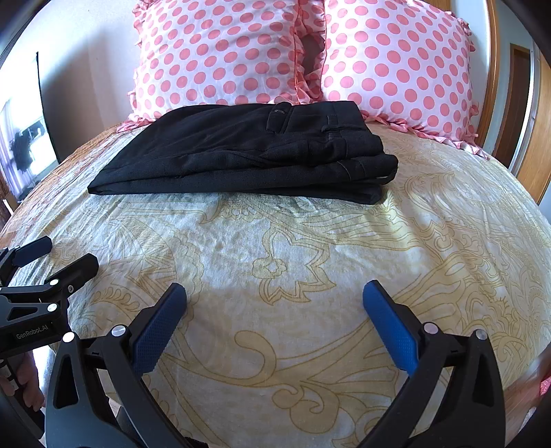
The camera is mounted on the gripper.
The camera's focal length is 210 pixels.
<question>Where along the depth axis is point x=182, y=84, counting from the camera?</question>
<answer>14.1 inches</answer>
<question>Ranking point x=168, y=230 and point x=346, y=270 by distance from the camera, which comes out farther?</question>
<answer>point x=168, y=230</answer>
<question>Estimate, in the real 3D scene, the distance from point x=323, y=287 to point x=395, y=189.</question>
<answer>5.3 inches</answer>
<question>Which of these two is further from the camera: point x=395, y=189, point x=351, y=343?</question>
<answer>point x=395, y=189</answer>
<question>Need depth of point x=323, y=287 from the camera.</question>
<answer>4.5 inches</answer>
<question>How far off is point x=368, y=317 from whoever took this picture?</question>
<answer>3.9 inches</answer>
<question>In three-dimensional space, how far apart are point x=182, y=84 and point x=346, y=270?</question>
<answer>18.7 inches</answer>
